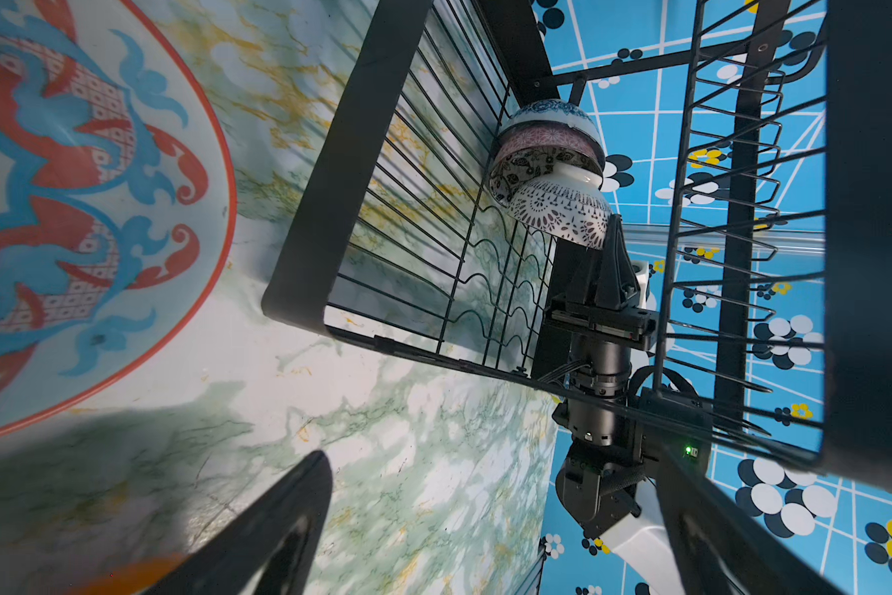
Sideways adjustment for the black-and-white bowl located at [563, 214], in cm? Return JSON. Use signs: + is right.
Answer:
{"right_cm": 6.9}
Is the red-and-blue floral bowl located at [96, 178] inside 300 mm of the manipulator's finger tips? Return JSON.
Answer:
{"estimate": true}
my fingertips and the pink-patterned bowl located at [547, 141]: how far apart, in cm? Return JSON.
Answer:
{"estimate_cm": 27.8}
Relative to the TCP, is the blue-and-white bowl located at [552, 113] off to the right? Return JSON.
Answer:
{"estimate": true}
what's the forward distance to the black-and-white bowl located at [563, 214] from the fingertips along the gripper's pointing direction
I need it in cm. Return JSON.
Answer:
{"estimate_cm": 23.4}
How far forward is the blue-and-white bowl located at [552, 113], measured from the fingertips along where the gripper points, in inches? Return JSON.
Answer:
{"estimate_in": 11.4}
